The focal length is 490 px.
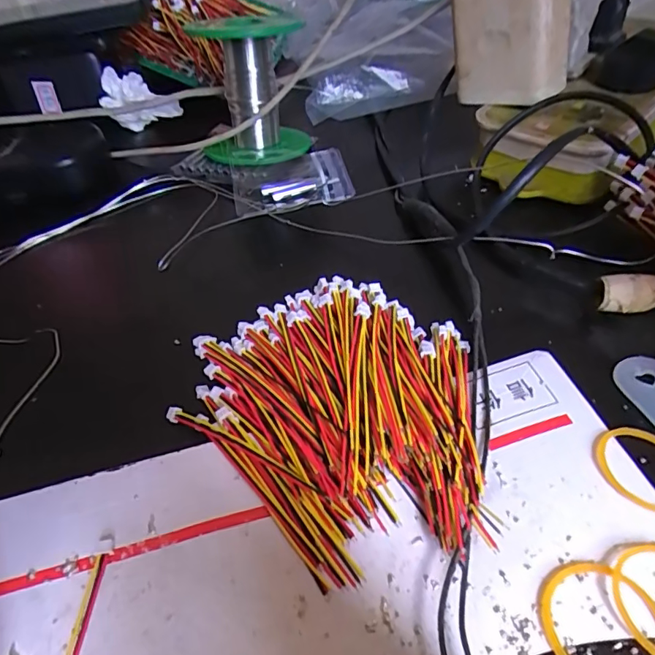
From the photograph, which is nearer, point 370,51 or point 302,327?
point 302,327

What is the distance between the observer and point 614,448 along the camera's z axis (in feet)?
0.529

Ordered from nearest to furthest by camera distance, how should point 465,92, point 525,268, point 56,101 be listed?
point 525,268 → point 465,92 → point 56,101

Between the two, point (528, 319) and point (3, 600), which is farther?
point (528, 319)

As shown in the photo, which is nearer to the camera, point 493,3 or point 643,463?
point 643,463

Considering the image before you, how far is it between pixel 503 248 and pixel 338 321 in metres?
0.086

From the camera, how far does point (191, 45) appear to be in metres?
0.335

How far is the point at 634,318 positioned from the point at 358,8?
272 millimetres

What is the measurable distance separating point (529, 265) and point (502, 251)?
0.53 inches

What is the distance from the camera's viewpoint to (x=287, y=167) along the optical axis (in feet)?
0.971

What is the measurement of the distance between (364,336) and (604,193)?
0.154 metres

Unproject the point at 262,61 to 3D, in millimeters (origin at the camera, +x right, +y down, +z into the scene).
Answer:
(-35, -144, 268)

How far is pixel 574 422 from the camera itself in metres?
0.169

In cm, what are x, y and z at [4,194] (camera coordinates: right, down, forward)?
(-19.4, -8.0, 29.7)

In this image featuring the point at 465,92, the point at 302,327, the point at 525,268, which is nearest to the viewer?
the point at 302,327

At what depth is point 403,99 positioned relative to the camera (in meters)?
0.328

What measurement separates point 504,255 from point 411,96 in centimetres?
16.2

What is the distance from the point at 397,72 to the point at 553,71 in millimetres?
106

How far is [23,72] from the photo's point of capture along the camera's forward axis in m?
0.326

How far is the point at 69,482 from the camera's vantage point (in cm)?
17.3

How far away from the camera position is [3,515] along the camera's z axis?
0.552ft

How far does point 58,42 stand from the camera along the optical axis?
0.309 meters

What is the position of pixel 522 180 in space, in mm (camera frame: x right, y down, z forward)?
(77, -58, 194)
